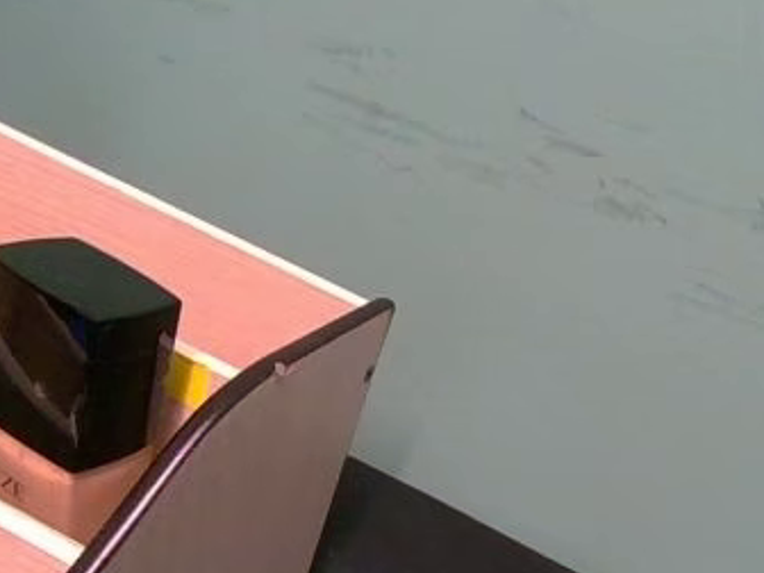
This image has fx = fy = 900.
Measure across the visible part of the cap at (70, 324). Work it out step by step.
Actual span ≈ 4.9 cm
Edges: (37, 450), (91, 246)
Span in pixels = √((91 − 37)² + (450 − 246)²) = 211 px
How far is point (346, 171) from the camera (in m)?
0.410
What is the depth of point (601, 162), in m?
0.375
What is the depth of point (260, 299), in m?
0.277
